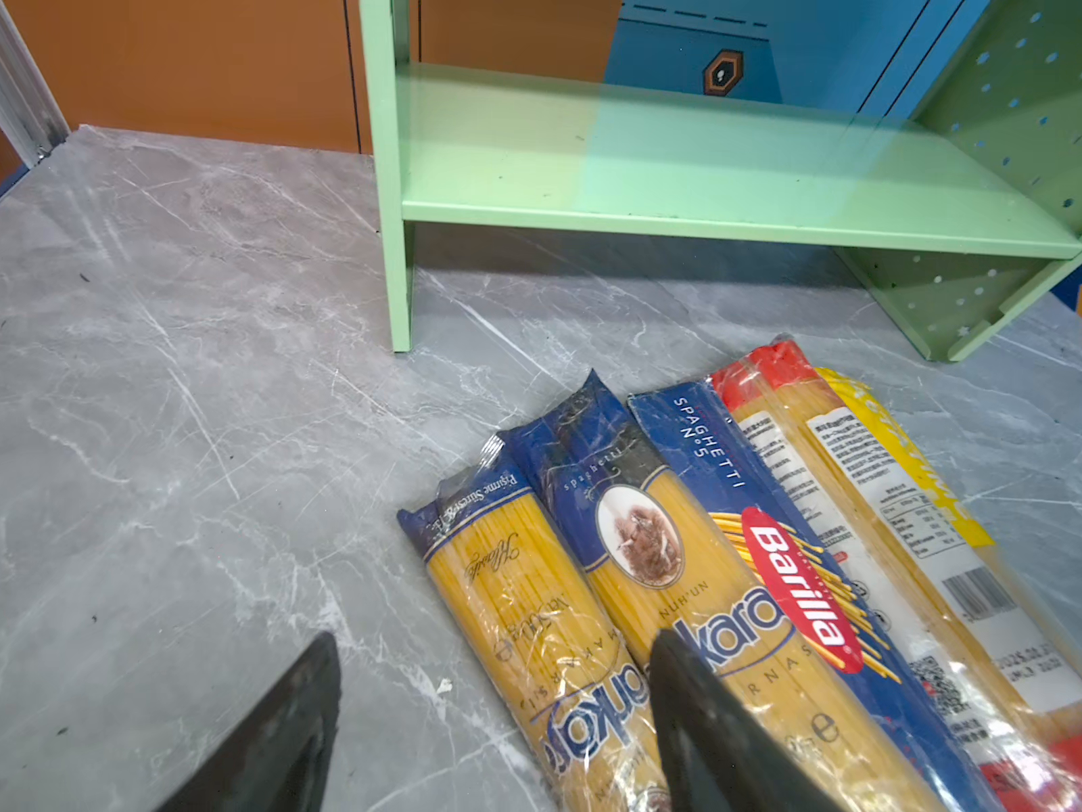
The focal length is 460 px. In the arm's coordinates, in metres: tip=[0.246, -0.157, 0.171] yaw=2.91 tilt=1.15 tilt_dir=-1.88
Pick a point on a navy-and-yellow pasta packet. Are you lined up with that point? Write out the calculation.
Navy-and-yellow pasta packet: pixel (683, 415)
Going straight down, the gripper lands at: (440, 737)
Error right in the image ~ 0.150 m
Error up in the image ~ 0.164 m
Image right, in the arm's axes = (cos(yaw), sin(yaw)) = (cos(2.91), sin(2.91)) = (-0.973, 0.230)
Image up, in the arm's axes = (-sin(yaw), cos(yaw)) = (-0.230, -0.973)
Move = error right * image right + error up * image up = 0.150 * (-0.973, 0.230) + 0.164 * (-0.230, -0.973) = (-0.184, -0.125) m
Target = tip + move = (0.246, -0.157) + (-0.184, -0.125) = (0.062, -0.282) m
Length of the move = sqrt((-0.184)**2 + (-0.125)**2) = 0.222 m
Lined up (within 0.02 m)? 0.222 >= 0.02, so no
